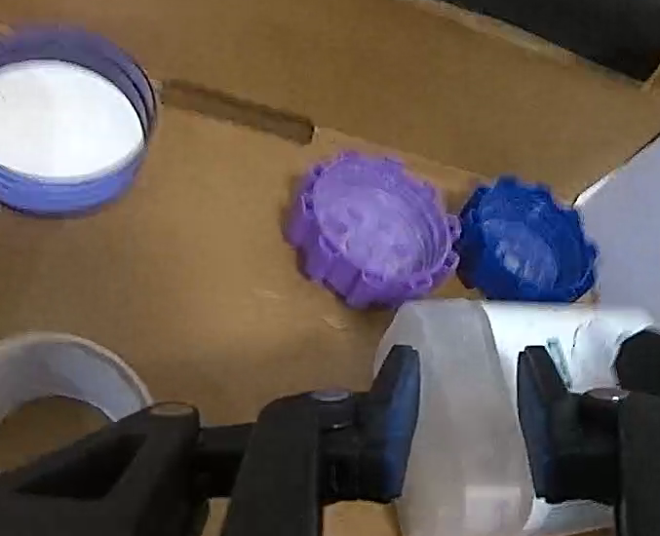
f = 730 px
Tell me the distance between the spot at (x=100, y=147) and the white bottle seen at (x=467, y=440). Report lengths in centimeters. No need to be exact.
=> Roughly 14 centimeters
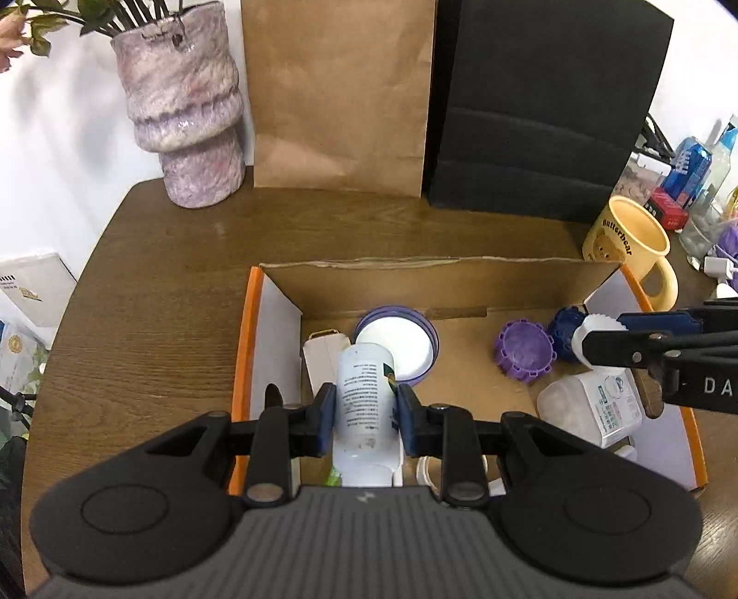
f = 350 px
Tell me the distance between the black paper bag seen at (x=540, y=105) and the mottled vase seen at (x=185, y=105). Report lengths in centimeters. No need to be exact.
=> Roughly 36 centimeters
